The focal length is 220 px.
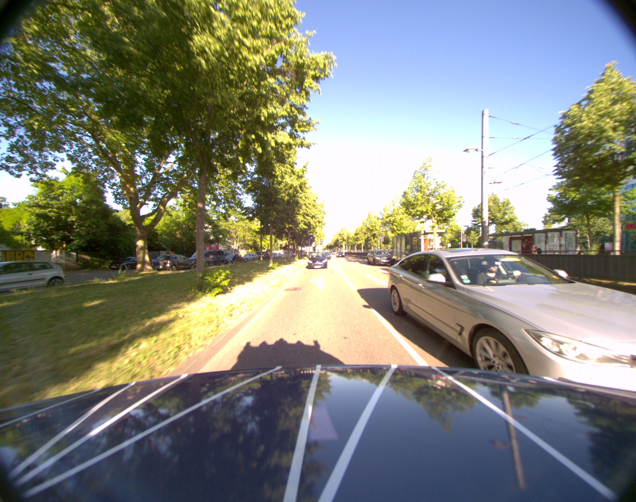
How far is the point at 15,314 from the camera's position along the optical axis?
213 inches

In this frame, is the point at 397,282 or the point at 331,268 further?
the point at 331,268

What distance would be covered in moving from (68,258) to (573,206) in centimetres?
4321

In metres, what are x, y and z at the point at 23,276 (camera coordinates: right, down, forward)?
(-12.81, 1.01, 9.68)

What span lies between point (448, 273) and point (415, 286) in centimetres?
119

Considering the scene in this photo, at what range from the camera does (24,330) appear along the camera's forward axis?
4.40 meters

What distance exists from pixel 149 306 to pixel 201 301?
1.31 m

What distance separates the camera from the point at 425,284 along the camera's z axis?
409 cm

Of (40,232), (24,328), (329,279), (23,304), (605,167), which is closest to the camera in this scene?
(24,328)

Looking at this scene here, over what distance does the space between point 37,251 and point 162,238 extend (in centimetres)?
1322

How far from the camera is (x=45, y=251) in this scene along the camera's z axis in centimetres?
1985

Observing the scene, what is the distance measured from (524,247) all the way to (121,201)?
37.2m

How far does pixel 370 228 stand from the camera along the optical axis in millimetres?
37420

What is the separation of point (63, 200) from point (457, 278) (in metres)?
32.1

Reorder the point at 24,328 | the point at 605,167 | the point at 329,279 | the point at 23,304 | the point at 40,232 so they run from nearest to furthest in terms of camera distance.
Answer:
the point at 24,328 → the point at 23,304 → the point at 605,167 → the point at 329,279 → the point at 40,232

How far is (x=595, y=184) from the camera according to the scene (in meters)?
7.34

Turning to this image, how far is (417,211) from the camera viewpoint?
17.7m

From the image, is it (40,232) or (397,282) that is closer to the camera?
(397,282)

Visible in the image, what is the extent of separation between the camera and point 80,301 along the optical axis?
22.0 feet

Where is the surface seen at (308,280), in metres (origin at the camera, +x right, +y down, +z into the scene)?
(-0.63, 1.56, 13.12)

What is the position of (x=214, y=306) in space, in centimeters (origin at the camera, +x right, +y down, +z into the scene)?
(-295, 149, 628)

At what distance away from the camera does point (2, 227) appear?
22833 millimetres
